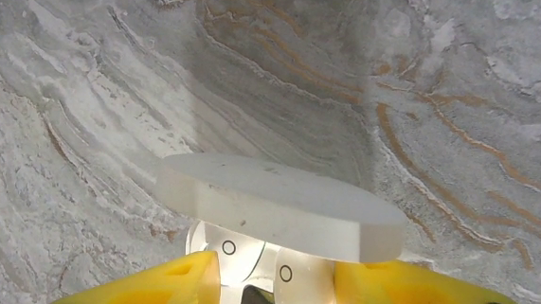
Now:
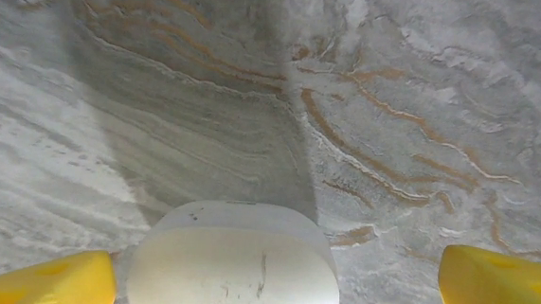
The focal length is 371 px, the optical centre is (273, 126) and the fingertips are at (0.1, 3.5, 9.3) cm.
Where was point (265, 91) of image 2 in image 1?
[342, 100]
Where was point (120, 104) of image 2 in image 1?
[212, 93]
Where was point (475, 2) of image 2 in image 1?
out of view
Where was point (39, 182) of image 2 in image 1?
[131, 151]
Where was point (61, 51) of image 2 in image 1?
[178, 43]
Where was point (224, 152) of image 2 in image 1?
[292, 152]
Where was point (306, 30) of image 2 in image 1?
[390, 49]
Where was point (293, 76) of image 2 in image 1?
[370, 89]
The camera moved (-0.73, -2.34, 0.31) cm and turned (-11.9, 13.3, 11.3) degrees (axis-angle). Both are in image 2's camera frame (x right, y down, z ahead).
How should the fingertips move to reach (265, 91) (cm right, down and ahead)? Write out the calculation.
Same point in image 1: (342, 100)
Lens distortion: small
Without the rotation = (342, 100) rotated by (11.9, -13.3, -11.3) degrees = (242, 16)
Shift in y = 16 - 91 = -75 px
Pixels from centre = 16 - 126 = -110 px
Depth = (focal length · move down - pixels from centre · move ahead) / shift = (371 · (-2.34) - (-110) · 0.31) / (-75) = (-868.14 - (-34.1)) / (-75) = -834.04 / (-75) = 11.1 cm
Right of the camera = (x - centre x) · depth / focal length = (265 - 273) · 11.1 / 371 = -0.2 cm
Down from the camera = (y - centre y) · depth / focal length = (91 - 126) · 11.1 / 371 = -1.0 cm
Offset = (right, down, depth) - fingertips = (-0.2, -1.0, 11.1) - (0.1, 3.5, 9.3) = (-0.3, -4.5, 1.8) cm
Would closing now pinch that exact spot? no
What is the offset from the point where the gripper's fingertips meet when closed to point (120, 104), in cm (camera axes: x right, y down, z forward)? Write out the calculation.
Same point in image 1: (212, 93)
Lens distortion: small
Without the rotation = (212, 93) rotated by (11.9, -13.3, -11.3) degrees = (100, 31)
Shift in y = 31 - 104 = -73 px
Pixels from centre = 31 - 126 = -95 px
Depth = (focal length · move down - pixels from centre · move ahead) / shift = (371 · (-2.34) - (-95) · 0.31) / (-73) = (-868.14 - (-29.45)) / (-73) = -838.69 / (-73) = 11.5 cm
Right of the camera = (x - centre x) · depth / focal length = (120 - 273) · 11.5 / 371 = -4.7 cm
Down from the camera = (y - centre y) · depth / focal length = (104 - 126) · 11.5 / 371 = -0.7 cm
Offset = (right, down, depth) - fingertips = (-4.7, -0.7, 11.5) - (0.1, 3.5, 9.3) = (-4.8, -4.2, 2.2) cm
Would closing now pinch that exact spot? no
